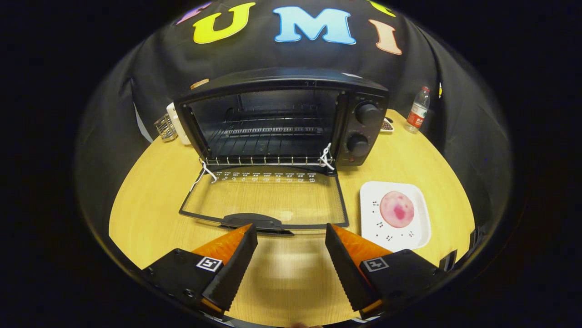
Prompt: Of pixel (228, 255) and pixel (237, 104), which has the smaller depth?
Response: pixel (228, 255)

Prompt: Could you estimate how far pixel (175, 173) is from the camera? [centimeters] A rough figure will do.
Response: about 29 cm

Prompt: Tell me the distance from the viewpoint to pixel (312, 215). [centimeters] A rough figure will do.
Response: about 23 cm

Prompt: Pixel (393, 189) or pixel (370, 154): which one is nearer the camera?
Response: pixel (393, 189)

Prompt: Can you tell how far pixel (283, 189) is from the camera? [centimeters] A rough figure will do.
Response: about 27 cm

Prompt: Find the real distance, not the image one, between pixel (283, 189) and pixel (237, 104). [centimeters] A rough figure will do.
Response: about 31 cm

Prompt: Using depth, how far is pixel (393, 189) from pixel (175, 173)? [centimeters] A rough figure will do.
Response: about 52 cm

